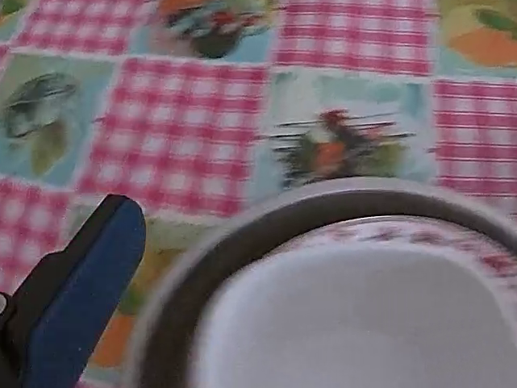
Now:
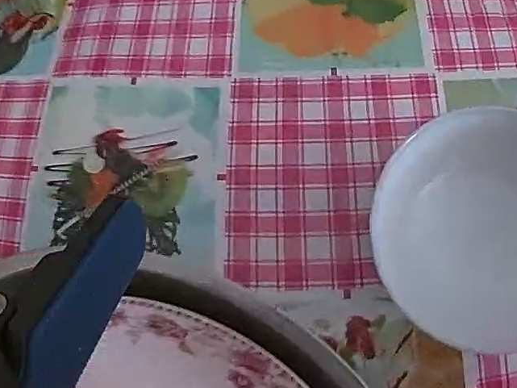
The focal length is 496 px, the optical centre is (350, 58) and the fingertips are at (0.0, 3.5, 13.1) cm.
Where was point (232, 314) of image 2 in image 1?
[487, 225]
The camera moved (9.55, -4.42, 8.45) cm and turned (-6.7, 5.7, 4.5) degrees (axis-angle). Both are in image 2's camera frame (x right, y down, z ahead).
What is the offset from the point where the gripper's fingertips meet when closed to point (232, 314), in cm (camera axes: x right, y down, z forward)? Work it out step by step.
Same point in image 1: (487, 225)
Lens distortion: too large to triangulate
Depth ≈ 16.7 cm
Right of the camera ≈ -4.5 cm
Down from the camera ≈ 9.7 cm
Offset = (right, down, depth) - fingertips = (-4.5, 9.7, 16.7) - (0.0, 3.5, 13.1) = (-4.5, 6.2, 3.6) cm
If I closed now, would that point be between the fingertips? no
